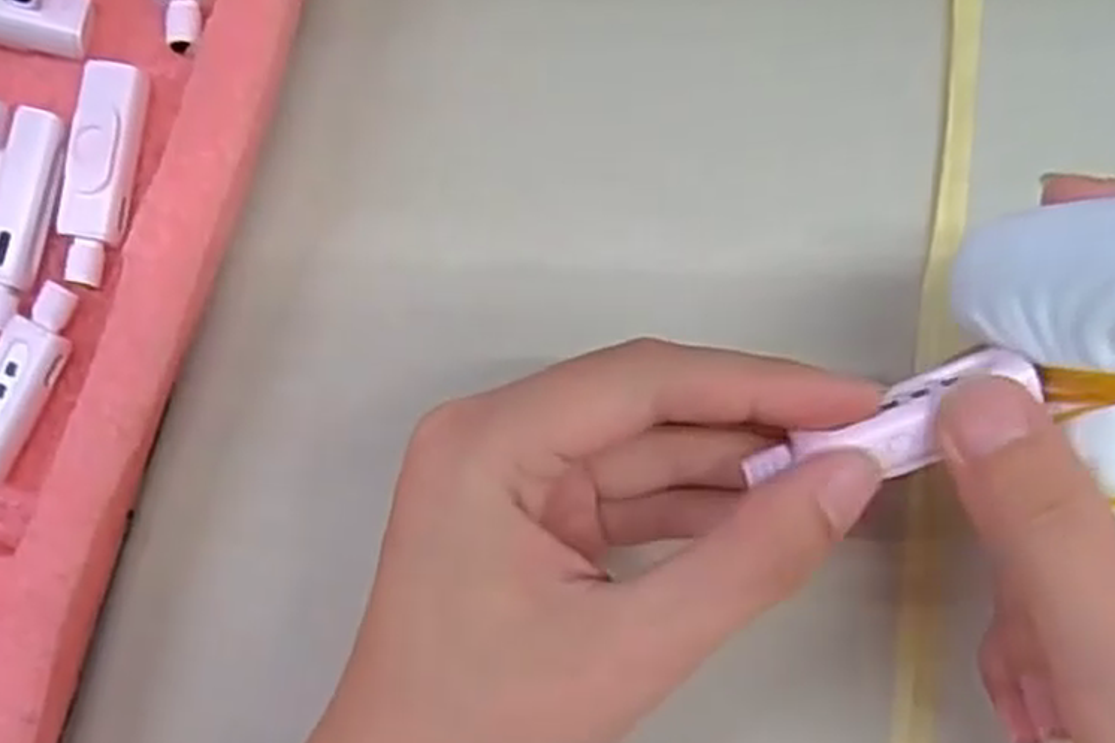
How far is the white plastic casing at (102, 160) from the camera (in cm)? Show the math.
Edges: (118, 62), (80, 286)
Physical span ≈ 5.9 cm
Span in pixels = sqrt((118 - 80)^2 + (286 - 62)^2) = 227 px
Focal length ≈ 1080 px
Distance from the camera = focal length * physical span / span in pixels = 1080 * 5.9 / 227 = 28.1 cm
